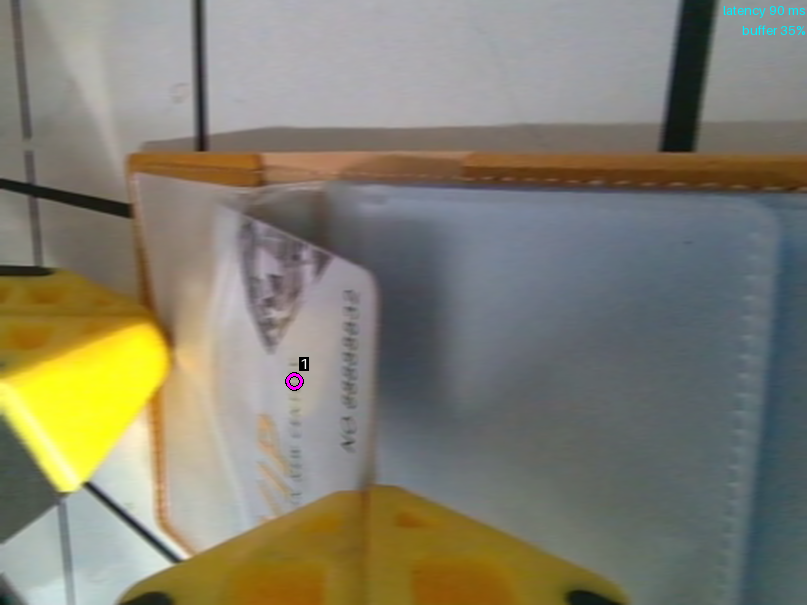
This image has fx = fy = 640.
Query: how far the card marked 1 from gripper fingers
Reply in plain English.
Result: About 0.026 m.
